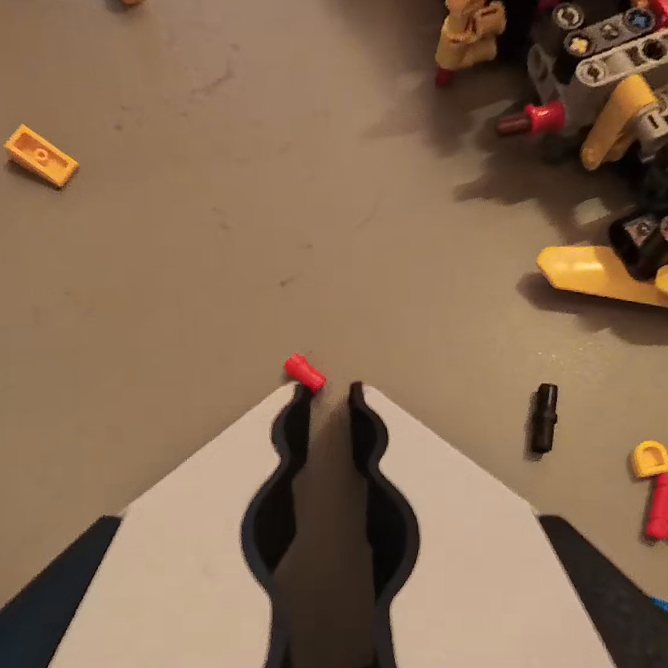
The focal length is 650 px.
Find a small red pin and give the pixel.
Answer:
(304, 371)

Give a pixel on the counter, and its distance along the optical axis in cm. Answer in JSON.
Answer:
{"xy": [68, 289], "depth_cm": 16.6}

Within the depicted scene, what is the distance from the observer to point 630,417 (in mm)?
154

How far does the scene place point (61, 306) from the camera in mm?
164

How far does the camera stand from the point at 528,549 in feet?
0.278

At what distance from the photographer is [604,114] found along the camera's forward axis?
16.5 centimetres

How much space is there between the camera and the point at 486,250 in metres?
0.173

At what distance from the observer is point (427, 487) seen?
98 mm

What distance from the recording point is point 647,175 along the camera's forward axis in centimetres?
16.8

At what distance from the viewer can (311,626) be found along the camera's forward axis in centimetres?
13.2
